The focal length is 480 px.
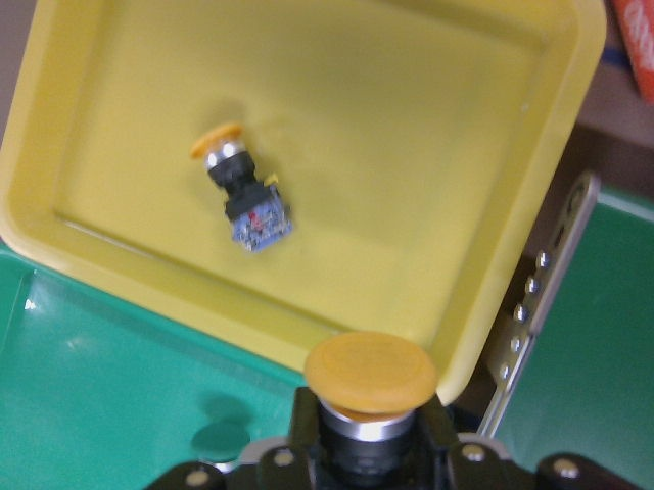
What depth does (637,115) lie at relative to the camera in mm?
280

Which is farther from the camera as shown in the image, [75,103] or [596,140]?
[75,103]

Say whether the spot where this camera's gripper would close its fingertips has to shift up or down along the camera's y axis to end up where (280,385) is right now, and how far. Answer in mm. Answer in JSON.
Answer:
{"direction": "down", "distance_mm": 38}

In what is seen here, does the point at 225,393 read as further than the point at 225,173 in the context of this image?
Yes

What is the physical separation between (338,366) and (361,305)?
0.168 m

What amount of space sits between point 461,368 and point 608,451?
81mm

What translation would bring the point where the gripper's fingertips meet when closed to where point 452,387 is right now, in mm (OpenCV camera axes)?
(60, 26, 119)

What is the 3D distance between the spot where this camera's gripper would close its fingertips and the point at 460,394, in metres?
0.170

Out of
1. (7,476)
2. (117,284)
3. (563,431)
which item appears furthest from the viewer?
(7,476)

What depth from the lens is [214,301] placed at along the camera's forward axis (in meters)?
0.308

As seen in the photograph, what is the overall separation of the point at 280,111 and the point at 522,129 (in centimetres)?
15.0

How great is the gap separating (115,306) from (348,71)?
8.45 inches

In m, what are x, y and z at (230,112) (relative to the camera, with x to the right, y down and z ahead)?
(-0.065, -0.088, 0.314)

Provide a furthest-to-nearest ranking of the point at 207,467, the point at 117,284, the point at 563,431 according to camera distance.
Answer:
1. the point at 117,284
2. the point at 563,431
3. the point at 207,467

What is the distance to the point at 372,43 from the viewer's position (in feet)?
0.973

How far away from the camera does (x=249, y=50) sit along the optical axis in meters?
0.309

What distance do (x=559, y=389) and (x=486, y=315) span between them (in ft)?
0.183

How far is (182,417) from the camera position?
0.339 metres

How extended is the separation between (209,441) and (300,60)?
0.839 feet

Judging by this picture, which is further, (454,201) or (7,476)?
(7,476)

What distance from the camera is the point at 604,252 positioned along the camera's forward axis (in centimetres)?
22.3

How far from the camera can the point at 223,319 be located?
29.7cm

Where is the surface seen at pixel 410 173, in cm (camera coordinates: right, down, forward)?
(5.1, -4.6, 30.1)

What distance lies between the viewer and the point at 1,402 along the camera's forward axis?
358 mm

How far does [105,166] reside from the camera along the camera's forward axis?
13.02 inches

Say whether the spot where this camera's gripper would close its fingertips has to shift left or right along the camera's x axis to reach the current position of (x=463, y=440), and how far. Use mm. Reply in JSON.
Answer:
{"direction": "right", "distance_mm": 22}

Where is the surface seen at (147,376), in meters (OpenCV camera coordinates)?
(-0.130, 0.094, 0.340)
